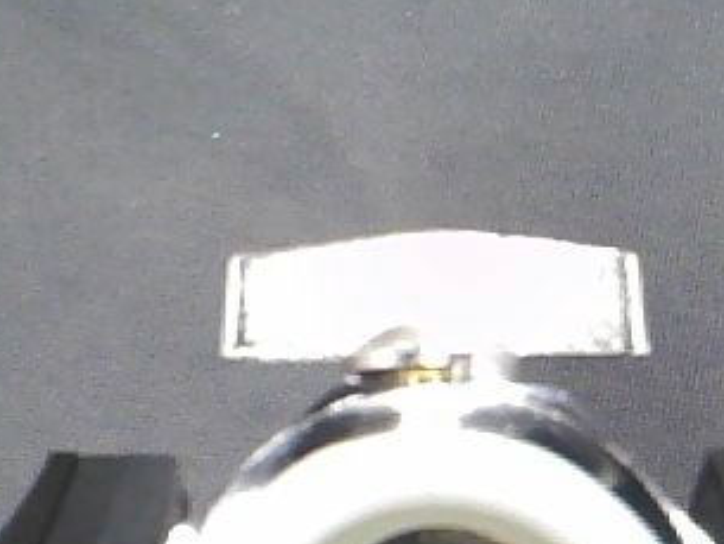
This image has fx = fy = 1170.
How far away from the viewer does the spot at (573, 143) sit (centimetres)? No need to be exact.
51 cm
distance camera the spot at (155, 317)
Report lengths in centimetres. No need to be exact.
48 cm
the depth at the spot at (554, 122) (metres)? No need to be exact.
0.52 m
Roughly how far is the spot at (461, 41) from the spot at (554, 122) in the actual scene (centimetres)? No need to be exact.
6 cm
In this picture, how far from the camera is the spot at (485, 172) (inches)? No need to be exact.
20 in
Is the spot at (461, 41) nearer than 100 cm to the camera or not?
Yes
